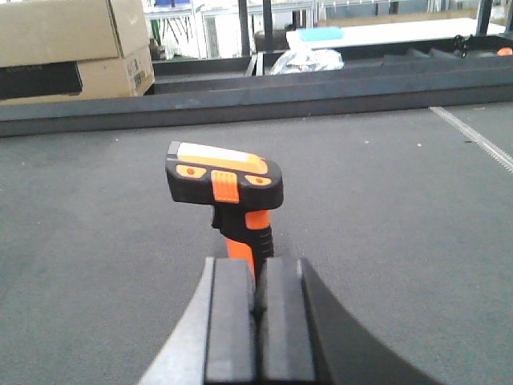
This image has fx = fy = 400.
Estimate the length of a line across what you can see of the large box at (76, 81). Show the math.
Real span ~ 34.7 cm
Edge pixels: (25, 89), (152, 70)
Span in the image = sqrt((152 - 25)**2 + (89 - 70)**2) = 128 px
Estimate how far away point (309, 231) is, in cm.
53.4
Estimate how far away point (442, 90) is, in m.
0.891
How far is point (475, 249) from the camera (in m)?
0.473
